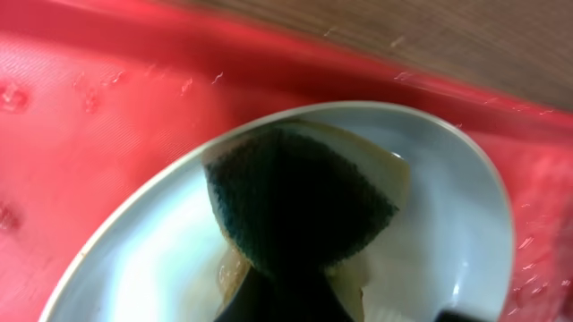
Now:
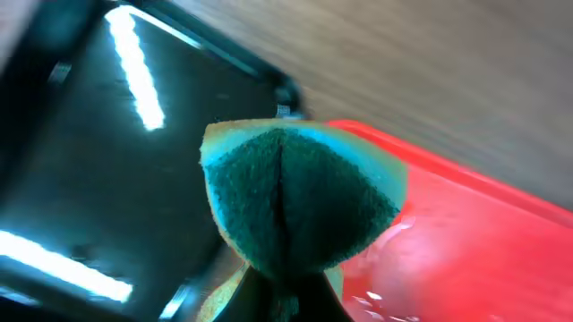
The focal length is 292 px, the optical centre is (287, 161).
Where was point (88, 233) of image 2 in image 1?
out of view
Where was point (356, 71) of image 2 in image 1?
out of view
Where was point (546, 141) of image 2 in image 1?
out of view
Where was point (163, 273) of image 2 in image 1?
out of view
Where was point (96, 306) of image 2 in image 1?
out of view
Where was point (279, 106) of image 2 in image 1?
out of view
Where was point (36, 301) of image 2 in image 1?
out of view
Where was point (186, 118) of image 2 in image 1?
out of view
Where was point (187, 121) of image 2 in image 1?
out of view
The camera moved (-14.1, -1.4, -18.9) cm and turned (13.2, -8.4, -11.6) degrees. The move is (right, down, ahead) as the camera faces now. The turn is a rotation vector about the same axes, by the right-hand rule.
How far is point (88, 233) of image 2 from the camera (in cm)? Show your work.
Match in image 1: out of view, so can't triangulate
Estimated depth ≈ 23.9 cm
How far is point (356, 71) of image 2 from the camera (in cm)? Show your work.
Match in image 1: out of view, so can't triangulate
Estimated depth ≈ 26.5 cm
